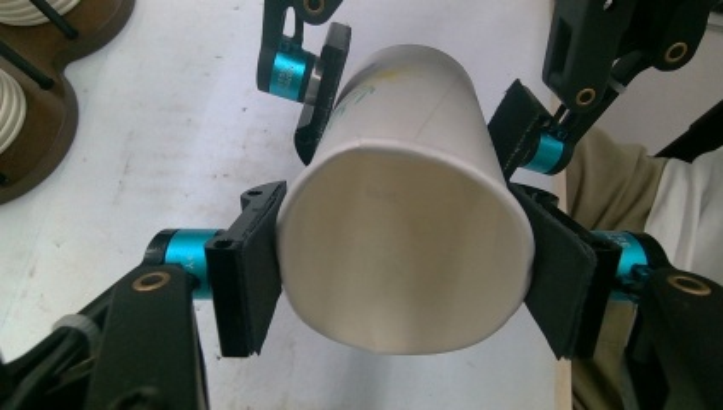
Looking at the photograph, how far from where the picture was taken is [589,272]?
67 mm

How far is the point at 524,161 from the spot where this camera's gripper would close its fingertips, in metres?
0.05

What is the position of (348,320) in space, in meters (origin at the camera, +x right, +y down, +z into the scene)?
(-0.003, 0.028, 0.090)

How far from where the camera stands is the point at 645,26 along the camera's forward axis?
3.86 inches

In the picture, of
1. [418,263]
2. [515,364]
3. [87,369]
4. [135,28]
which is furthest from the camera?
[135,28]

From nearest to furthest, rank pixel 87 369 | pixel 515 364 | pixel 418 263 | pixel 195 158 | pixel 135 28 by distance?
1. pixel 87 369
2. pixel 418 263
3. pixel 515 364
4. pixel 195 158
5. pixel 135 28

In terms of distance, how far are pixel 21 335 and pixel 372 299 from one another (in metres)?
0.22

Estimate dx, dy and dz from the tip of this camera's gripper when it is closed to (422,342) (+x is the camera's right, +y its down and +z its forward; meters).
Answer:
(0.005, 0.026, -0.023)

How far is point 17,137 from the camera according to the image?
21.9 cm

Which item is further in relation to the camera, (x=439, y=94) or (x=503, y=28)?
(x=503, y=28)

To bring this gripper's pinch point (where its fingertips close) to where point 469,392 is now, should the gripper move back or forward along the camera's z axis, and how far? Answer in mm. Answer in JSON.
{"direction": "forward", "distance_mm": 79}

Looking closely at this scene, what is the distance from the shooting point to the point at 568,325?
0.238 feet

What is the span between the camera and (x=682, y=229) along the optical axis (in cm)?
28.5

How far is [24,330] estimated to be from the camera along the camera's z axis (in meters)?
0.20

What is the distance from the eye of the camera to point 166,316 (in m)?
0.06

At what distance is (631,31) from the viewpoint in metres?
0.10

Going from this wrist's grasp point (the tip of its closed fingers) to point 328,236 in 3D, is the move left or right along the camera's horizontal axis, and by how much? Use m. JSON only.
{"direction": "left", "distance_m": 0.017}

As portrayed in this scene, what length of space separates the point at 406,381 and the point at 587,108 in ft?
0.51

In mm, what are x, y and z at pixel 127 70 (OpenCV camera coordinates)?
(-157, -90, 245)

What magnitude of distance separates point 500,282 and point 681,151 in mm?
515

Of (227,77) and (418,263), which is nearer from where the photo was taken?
(418,263)

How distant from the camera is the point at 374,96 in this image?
8.6 cm

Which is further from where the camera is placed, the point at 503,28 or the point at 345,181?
the point at 503,28

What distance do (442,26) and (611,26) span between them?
0.607 ft

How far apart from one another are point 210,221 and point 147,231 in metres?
0.04

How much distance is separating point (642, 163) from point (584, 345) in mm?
332

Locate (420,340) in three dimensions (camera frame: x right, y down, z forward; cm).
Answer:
(1.4, 3.3, 9.0)
